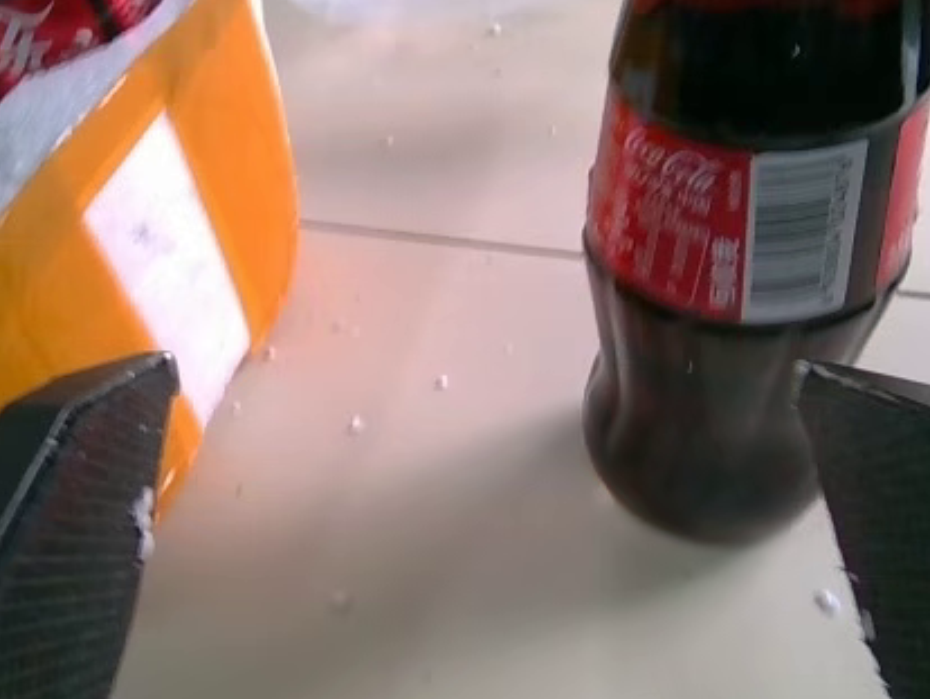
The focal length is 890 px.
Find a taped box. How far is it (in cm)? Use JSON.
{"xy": [131, 225], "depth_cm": 19.5}
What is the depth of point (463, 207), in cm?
29.7
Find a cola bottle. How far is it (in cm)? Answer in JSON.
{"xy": [776, 61], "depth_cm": 13.0}
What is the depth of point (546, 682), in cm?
18.8
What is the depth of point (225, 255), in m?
0.235
